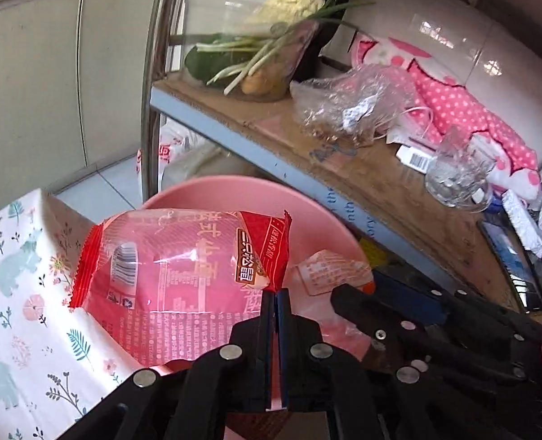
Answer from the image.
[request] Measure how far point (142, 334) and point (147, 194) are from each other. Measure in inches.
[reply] roughly 19.7 in
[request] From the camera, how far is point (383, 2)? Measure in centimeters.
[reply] About 44.1 cm.
